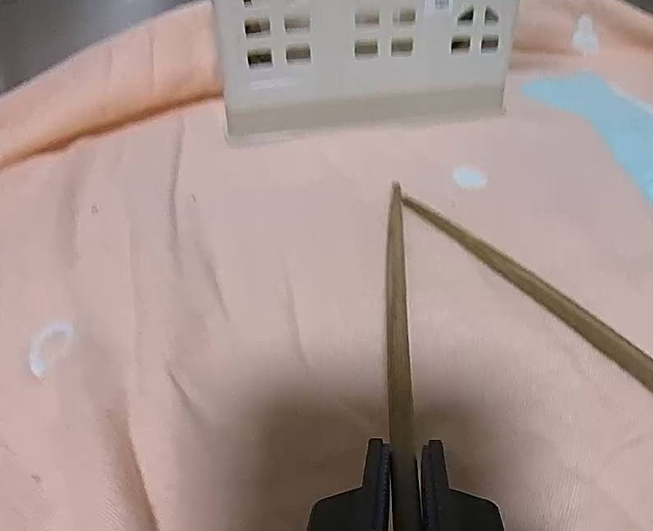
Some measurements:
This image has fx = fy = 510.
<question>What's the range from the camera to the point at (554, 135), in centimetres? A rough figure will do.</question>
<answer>31</answer>
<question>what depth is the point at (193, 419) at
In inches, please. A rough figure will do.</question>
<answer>6</answer>
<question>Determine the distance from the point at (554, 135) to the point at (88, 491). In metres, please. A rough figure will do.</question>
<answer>0.32</answer>
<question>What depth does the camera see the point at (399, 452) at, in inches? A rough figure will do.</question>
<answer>5</answer>
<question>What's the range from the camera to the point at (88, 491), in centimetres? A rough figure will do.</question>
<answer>14</answer>
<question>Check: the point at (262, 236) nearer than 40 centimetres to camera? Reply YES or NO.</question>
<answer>YES</answer>
